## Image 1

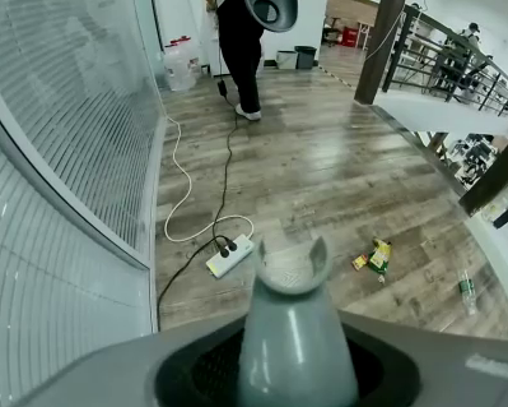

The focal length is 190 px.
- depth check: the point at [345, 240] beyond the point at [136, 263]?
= yes
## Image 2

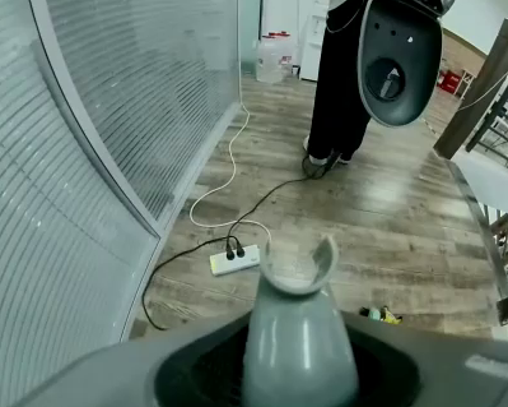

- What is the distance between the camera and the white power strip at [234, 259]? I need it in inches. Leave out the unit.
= 29.4
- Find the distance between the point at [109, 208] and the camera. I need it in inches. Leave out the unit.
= 21.7
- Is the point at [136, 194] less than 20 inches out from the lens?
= no
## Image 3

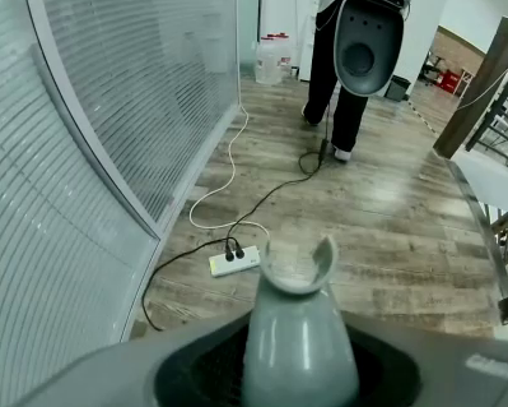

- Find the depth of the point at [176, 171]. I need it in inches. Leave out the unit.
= 36.4
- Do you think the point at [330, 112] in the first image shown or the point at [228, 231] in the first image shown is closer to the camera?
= point at [228, 231] in the first image shown
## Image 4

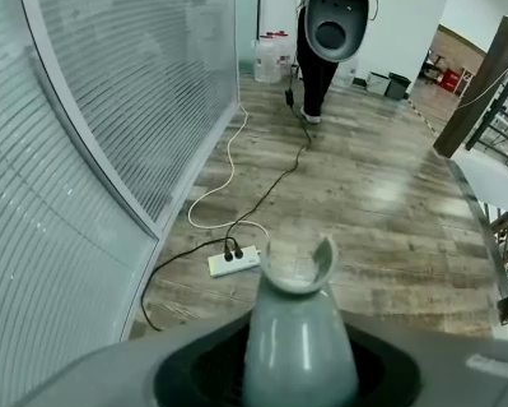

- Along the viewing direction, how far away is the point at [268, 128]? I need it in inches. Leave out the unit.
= 54.8
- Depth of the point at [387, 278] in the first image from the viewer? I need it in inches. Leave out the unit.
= 26.4
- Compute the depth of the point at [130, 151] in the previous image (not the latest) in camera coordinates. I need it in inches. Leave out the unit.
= 24.0
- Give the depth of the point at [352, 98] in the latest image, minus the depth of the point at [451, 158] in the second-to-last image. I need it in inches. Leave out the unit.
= 23.6
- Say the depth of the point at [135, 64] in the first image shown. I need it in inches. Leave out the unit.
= 37.6
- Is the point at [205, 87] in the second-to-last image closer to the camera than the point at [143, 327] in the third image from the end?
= no
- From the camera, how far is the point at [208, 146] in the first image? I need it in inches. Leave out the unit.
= 50.3
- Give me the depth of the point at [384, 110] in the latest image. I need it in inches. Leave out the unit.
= 67.6
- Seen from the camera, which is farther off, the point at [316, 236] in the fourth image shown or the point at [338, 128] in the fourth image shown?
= point at [338, 128] in the fourth image shown
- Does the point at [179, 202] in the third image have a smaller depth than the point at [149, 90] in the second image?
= no
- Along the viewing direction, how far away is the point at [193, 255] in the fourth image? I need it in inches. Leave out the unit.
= 31.4
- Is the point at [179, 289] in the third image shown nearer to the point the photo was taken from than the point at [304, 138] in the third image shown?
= yes
